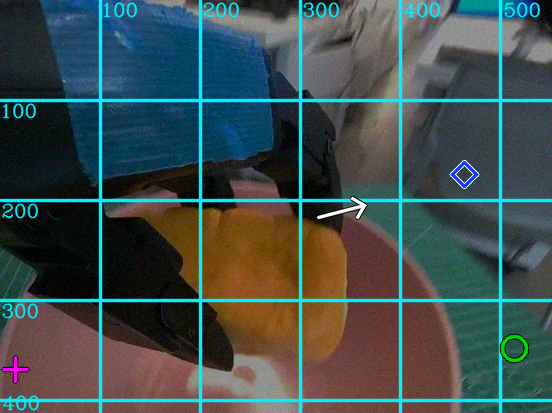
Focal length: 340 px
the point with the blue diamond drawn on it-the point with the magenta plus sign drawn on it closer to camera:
The point with the magenta plus sign drawn on it
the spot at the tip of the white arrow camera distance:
16.2 in
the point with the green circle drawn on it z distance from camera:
10.4 in
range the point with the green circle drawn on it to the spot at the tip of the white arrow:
8.0 in
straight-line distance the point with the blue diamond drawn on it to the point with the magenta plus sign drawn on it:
40.0 in
